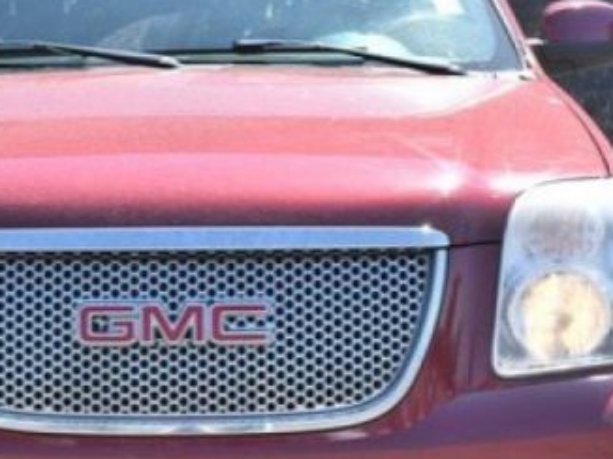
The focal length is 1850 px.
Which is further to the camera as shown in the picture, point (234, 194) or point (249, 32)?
point (249, 32)

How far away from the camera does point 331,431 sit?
321 cm

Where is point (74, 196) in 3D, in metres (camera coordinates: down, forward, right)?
(-0.06, 3.27, -0.41)

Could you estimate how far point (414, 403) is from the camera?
325 cm

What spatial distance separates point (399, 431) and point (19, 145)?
0.90 metres

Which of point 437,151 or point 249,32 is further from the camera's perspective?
point 249,32

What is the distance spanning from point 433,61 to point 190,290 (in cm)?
125

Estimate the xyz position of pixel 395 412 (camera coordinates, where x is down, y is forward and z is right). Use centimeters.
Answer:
(32, 324, 15)

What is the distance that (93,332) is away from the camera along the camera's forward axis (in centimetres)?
321

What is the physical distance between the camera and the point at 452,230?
10.8 feet

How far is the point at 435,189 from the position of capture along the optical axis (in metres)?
3.35

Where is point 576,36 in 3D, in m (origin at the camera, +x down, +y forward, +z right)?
(-0.51, 5.03, 0.71)

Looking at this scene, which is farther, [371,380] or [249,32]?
[249,32]

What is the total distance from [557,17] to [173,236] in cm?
215

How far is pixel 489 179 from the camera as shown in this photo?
341 cm

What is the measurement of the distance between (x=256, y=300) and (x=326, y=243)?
16cm

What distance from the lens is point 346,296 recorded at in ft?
10.7

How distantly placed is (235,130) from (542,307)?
26.6 inches

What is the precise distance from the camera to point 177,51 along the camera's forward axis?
4.34 meters

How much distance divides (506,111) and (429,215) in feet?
2.03

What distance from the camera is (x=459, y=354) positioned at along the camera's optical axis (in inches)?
129
